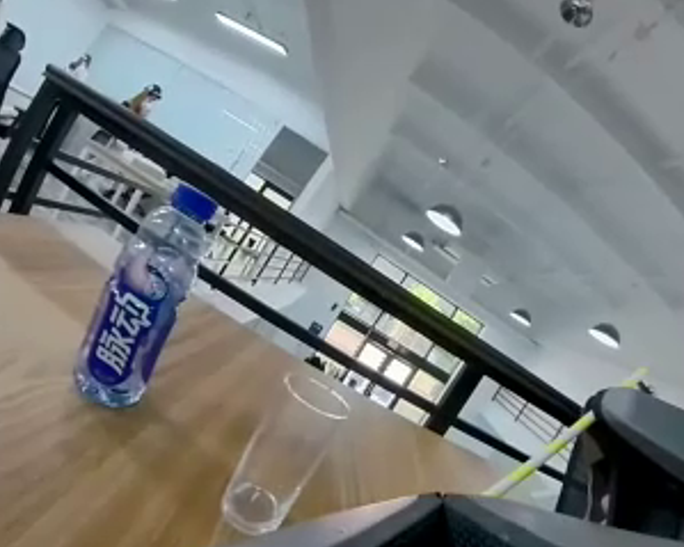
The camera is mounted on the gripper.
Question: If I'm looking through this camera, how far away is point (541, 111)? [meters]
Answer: 3.265 m.

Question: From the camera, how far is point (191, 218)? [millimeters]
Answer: 319 mm.

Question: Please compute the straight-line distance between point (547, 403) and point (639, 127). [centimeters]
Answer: 336.1 cm.

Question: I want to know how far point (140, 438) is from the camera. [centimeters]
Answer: 29.7 cm.

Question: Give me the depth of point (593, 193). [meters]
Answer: 3.559 m.

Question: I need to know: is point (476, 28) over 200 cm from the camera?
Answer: Yes.

